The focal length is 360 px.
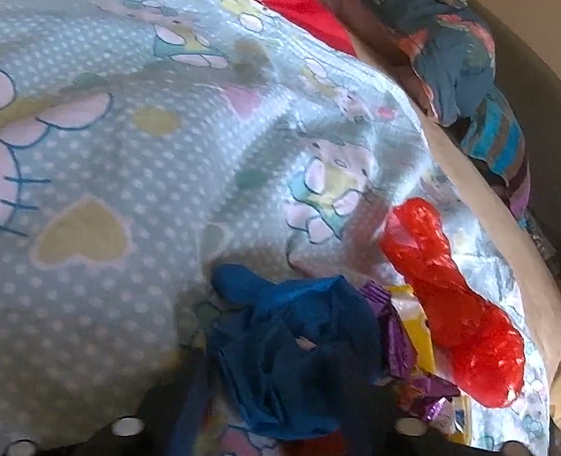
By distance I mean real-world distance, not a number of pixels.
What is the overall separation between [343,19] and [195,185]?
1383mm

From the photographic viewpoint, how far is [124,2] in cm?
22.7

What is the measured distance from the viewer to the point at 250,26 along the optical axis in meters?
0.342

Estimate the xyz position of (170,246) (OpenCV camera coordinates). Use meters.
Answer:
(-0.037, 0.006, 0.118)

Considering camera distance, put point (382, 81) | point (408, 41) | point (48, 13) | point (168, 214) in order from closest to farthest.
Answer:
point (168, 214) < point (48, 13) < point (382, 81) < point (408, 41)

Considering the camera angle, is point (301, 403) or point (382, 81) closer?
point (301, 403)

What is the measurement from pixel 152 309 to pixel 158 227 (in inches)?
1.10

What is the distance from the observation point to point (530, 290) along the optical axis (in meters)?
0.639

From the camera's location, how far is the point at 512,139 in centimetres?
96.5

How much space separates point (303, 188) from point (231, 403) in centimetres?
12.8

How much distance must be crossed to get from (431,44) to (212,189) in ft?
3.008

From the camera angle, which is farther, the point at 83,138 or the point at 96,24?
the point at 96,24

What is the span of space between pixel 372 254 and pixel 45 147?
192 millimetres

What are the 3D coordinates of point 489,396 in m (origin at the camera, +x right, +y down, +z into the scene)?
(0.124, 0.094, 0.170)

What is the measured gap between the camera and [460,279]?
0.724ft

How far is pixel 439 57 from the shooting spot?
81.3 cm

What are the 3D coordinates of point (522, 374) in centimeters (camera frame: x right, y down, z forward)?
(15.1, 8.4, 17.4)

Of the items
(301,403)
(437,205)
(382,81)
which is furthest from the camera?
(382,81)

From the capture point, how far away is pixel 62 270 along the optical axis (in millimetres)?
96

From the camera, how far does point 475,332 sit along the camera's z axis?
0.185m

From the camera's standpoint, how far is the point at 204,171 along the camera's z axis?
0.482 ft

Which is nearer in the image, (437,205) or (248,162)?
(248,162)

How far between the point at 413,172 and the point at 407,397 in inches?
11.32
